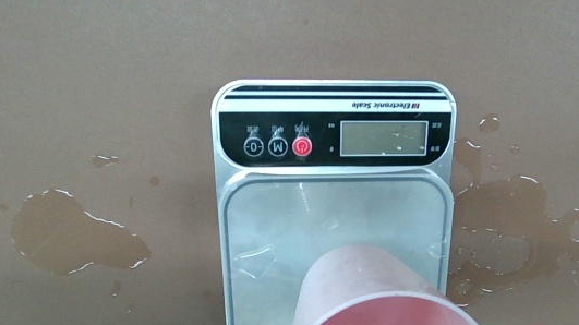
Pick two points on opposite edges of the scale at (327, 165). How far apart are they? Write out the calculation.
Actual size ≈ 14.1 cm
Opposite edges: (221, 234), (450, 220)
Size in pixels = sqrt((450 - 221)^2 + (234 - 220)^2) = 229 px
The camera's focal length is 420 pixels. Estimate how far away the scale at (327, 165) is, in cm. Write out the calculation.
Distance = focal length * actual size / size in pixels = 420 * 14.1 / 229 = 25.9 cm
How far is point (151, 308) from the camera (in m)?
0.301
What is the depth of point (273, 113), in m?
0.250
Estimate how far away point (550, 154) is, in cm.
29.7
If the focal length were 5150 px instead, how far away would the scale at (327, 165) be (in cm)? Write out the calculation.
Distance = focal length * actual size / size in pixels = 5150 * 14.1 / 229 = 317.1 cm
